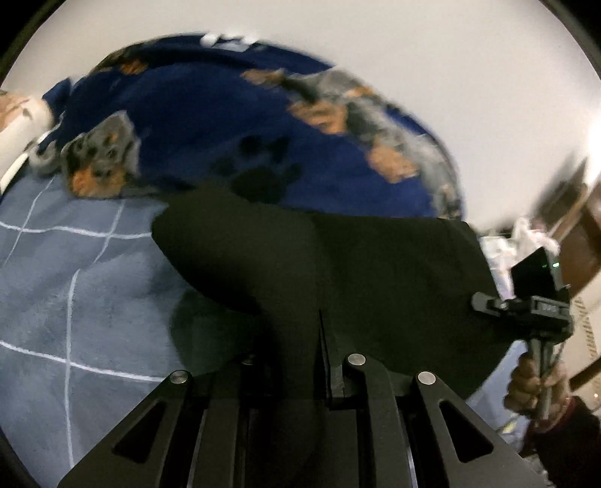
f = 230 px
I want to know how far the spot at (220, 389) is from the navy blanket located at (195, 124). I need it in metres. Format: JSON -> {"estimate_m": 0.200}
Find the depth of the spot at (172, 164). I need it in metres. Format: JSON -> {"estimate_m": 0.168}
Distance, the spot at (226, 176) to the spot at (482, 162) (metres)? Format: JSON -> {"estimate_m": 0.731}
